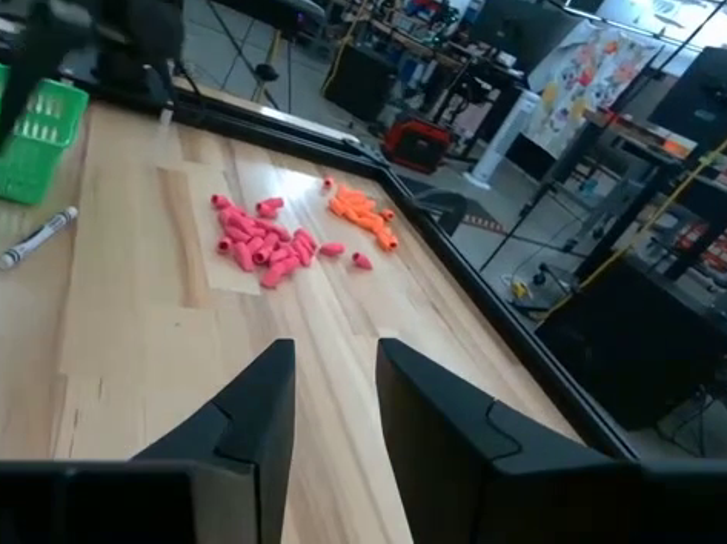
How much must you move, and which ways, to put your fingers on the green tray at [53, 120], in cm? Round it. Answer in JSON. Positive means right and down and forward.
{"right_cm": -20, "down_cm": -3, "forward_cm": 30}
